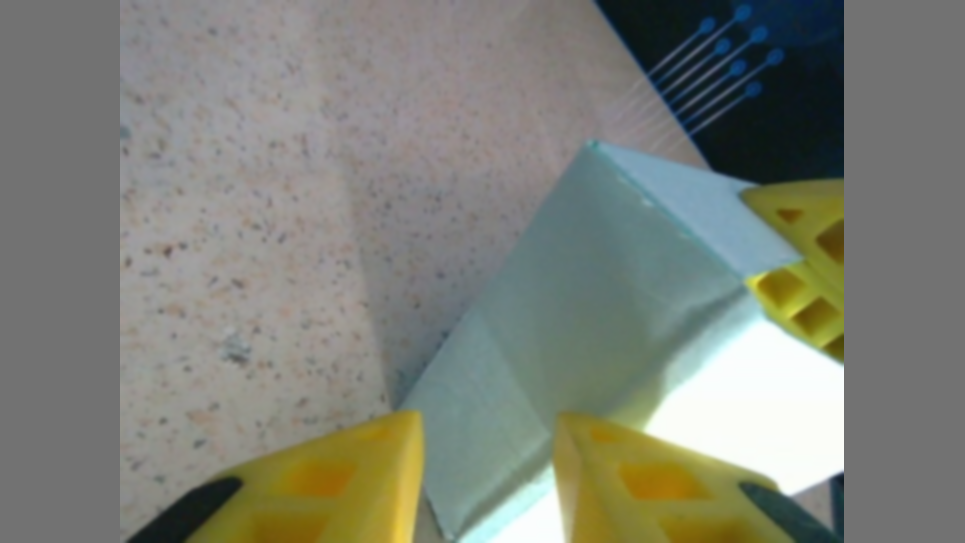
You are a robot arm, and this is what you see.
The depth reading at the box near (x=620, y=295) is 84 mm.
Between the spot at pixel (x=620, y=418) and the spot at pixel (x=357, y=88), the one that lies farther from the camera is the spot at pixel (x=357, y=88).
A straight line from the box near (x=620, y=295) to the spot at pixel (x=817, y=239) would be 84 mm long.
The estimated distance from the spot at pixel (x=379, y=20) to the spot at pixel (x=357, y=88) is 67 mm.
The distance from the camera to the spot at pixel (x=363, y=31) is 228 mm.
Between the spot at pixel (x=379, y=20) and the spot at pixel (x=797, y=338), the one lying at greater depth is the spot at pixel (x=379, y=20).
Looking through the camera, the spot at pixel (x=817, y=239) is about 127 mm away.
